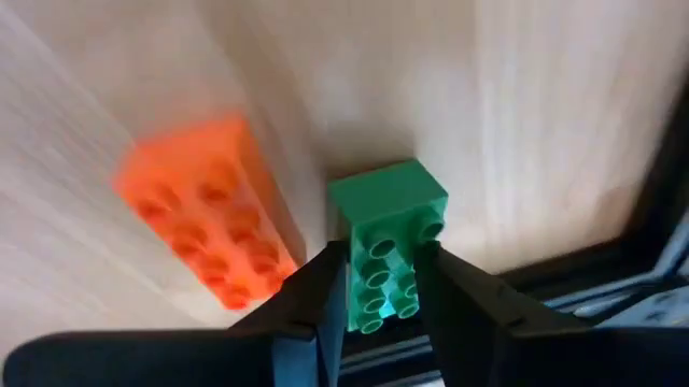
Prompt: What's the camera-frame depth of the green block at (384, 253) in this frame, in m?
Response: Approximately 0.101 m.

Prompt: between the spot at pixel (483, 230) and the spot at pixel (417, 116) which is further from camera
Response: Looks like the spot at pixel (483, 230).

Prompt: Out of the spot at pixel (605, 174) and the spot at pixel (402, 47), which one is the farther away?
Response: The spot at pixel (605, 174) is further away.

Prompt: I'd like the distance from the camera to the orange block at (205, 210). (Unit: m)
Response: About 0.090 m from the camera.

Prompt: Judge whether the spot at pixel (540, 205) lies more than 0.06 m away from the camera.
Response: yes

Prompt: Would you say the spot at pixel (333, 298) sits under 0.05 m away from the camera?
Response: no

